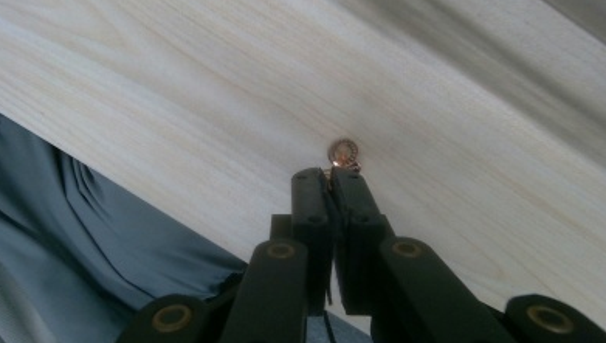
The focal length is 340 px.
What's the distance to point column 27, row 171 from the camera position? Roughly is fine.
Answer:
23 centimetres
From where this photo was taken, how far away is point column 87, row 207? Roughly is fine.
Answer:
22 centimetres
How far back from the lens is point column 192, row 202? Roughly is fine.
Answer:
16 centimetres
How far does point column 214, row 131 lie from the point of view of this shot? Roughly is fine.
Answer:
14 centimetres
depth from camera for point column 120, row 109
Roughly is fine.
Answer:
14 centimetres
